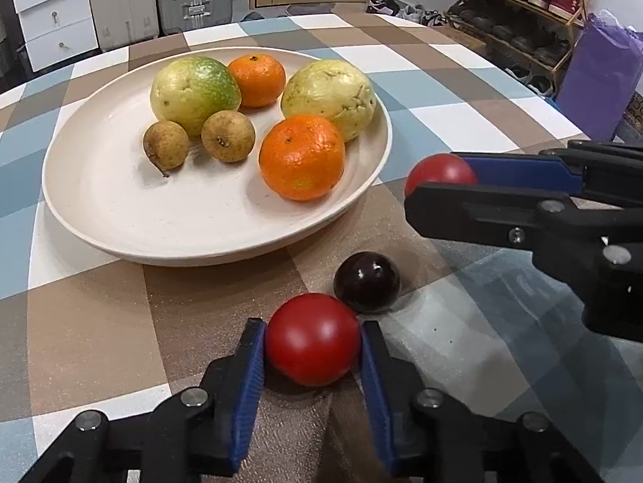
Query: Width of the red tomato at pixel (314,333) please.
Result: roughly 3cm
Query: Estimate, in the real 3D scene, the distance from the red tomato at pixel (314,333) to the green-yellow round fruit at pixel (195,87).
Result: roughly 14cm
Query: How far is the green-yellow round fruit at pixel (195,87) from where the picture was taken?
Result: roughly 17cm
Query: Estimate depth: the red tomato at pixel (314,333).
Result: roughly 10cm
